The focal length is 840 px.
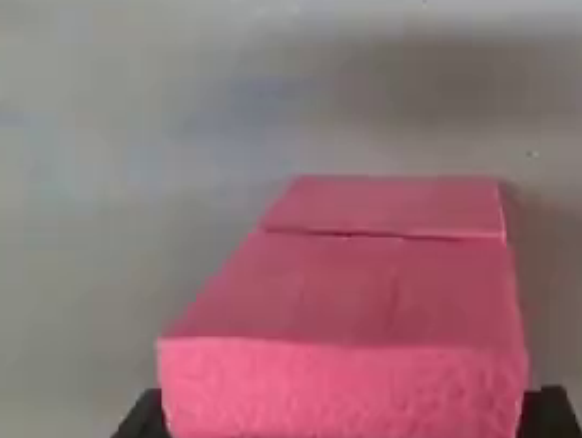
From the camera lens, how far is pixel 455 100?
244mm

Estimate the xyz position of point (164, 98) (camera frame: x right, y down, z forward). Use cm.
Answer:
(-3.8, -3.7, 26.0)

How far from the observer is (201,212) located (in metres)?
0.268

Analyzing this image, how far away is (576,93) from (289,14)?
0.089m

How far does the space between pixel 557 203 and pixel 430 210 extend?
5.5cm

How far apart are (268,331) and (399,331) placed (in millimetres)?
20

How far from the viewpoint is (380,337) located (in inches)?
5.04

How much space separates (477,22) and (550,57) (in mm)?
24

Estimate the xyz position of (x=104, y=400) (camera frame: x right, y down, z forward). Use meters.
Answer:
(-0.060, 0.059, 0.291)

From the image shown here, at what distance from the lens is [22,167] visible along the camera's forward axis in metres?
0.274

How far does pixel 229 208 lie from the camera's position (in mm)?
266

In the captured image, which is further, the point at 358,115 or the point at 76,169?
the point at 76,169

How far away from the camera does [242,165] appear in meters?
0.261

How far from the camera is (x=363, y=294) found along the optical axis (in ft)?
0.491

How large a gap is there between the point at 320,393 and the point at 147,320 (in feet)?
0.529

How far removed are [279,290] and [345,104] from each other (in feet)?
0.358

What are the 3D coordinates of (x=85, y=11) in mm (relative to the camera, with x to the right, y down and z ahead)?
(-61, -63, 258)

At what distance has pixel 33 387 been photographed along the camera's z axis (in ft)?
0.964

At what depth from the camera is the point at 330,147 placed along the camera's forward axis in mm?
255
